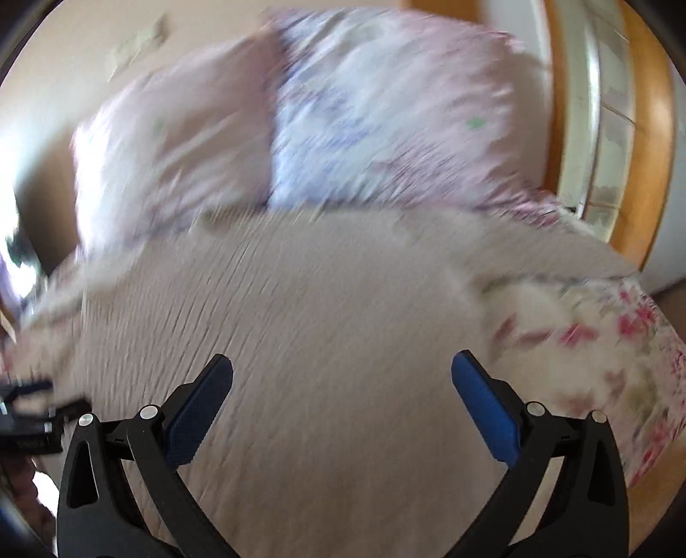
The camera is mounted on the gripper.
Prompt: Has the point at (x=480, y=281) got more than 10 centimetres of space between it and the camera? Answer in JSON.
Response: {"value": true}

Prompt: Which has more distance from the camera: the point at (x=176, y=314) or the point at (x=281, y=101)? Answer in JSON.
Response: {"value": "point at (x=281, y=101)"}

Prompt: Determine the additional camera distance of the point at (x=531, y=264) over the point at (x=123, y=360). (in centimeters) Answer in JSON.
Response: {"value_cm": 6.1}

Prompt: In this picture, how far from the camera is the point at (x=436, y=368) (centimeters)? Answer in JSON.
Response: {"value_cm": 15.7}

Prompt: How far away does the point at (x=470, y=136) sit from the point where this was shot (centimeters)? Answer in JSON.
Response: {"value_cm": 30.4}

